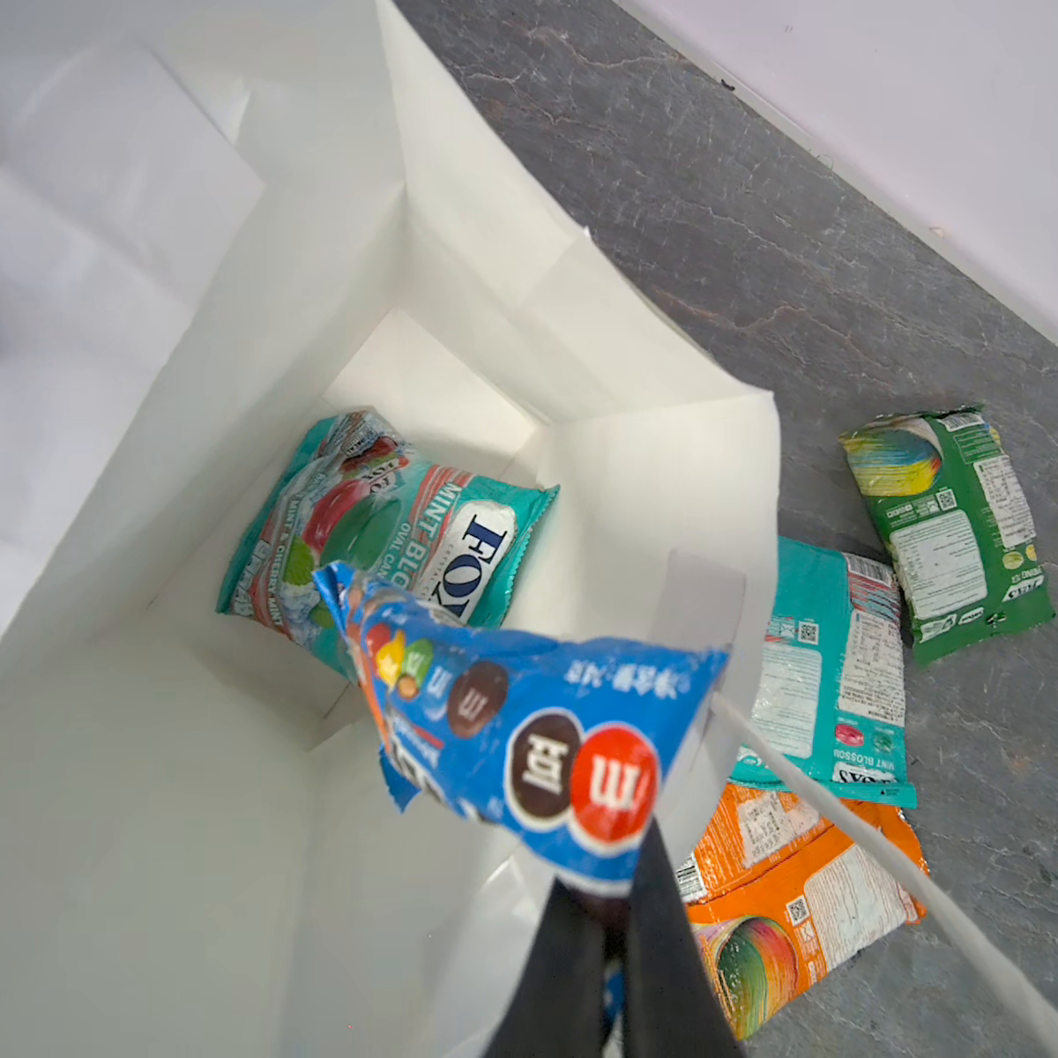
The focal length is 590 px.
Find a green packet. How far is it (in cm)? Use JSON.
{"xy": [931, 465], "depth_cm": 41.2}
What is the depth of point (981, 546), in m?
0.406
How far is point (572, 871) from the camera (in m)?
0.071
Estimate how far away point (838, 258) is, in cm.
48.3
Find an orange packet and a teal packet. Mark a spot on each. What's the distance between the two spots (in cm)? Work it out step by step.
Orange packet: pixel (785, 927), depth ≈ 32.9 cm
Teal packet: pixel (437, 526), depth ≈ 30.3 cm
Offset across the image ≈ 27.9 cm
Depth offset = 32.9 - 30.3 = 2.6 cm
Straight-line distance = √(offset across the image² + depth offset²) = √(27.9² + 2.6²) = 28.0 cm
